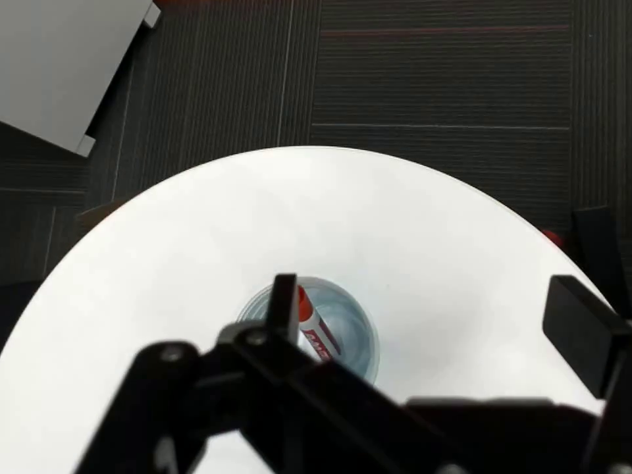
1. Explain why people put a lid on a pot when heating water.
A lid traps heat so the water boils faster.
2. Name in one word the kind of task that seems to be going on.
Grasping
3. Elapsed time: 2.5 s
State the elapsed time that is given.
2.5 s
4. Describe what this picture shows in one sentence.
A black gripper is over a round white table holding a clear round container with a red and white marker in it, with dark striped carpet around the table.
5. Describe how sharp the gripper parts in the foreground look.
Dark and somewhat blurry
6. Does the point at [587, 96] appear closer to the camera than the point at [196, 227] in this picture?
No.
